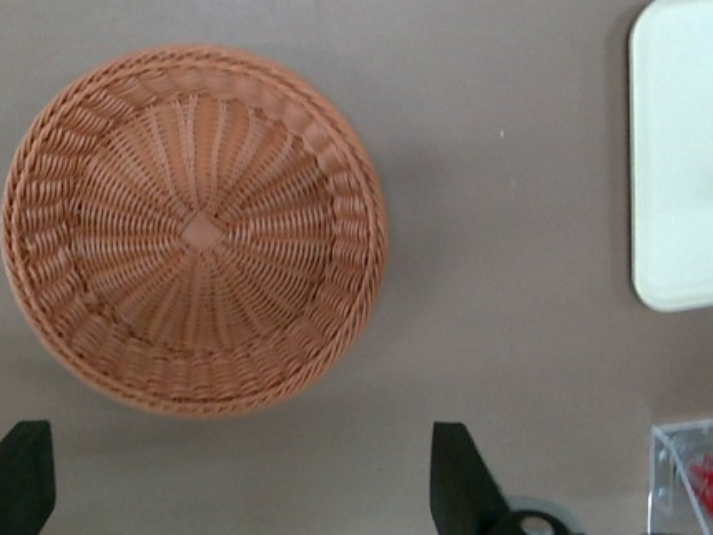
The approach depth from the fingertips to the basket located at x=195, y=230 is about thirty-seven centimetres.
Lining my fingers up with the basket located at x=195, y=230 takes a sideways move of seven centimetres left.
